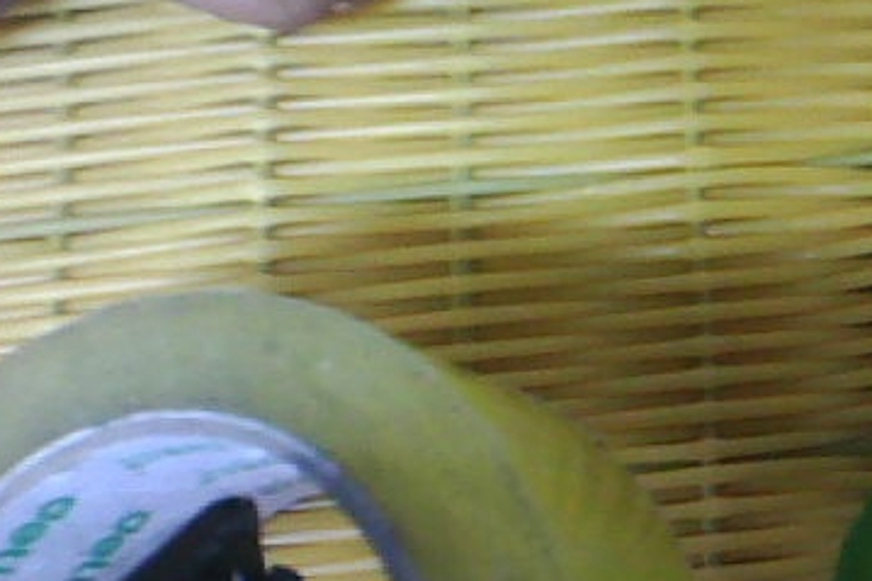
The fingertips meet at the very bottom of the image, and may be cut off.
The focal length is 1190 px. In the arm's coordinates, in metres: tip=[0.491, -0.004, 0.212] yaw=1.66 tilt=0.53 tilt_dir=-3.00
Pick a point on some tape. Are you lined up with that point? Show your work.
Tape: at (535, 570)
Spot straight below the gripper: (613, 568)
Error right in the image ≈ -0.008 m
Error up in the image ≈ 0.001 m
Image right, in the arm's axes = (cos(yaw), sin(yaw)) = (cos(1.66), sin(1.66)) = (-0.089, 0.996)
Image up, in the arm's axes = (-sin(yaw), cos(yaw)) = (-0.996, -0.089)
Move = error right × image right + error up × image up = -0.008 × (-0.089, 0.996) + 0.001 × (-0.996, -0.089) = (0.000, -0.008) m
Target = tip + move = (0.491, -0.004) + (0.000, -0.008) = (0.491, -0.012) m
Length of the move = √(0.000² + (-0.008)²) = 0.008 m
Lined up (within 0.02 m)? 0.008 < 0.02, so yes
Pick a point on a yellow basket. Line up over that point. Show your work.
Yellow basket: at (861, 113)
Spot straight below the gripper: (613, 568)
Error right in the image ≈ 0.042 m
Error up in the image ≈ 0.069 m
Image right, in the arm's axes = (cos(yaw), sin(yaw)) = (cos(1.66), sin(1.66)) = (-0.089, 0.996)
Image up, in the arm's axes = (-sin(yaw), cos(yaw)) = (-0.996, -0.089)
Move = error right × image right + error up × image up = 0.042 × (-0.089, 0.996) + 0.069 × (-0.996, -0.089) = (-0.072, 0.036) m
Target = tip + move = (0.491, -0.004) + (-0.072, 0.036) = (0.419, 0.032) m
Length of the move = √((-0.072)² + 0.036²) = 0.080 m
Lined up already (within 0.02 m)? 0.080 ≥ 0.02, so no
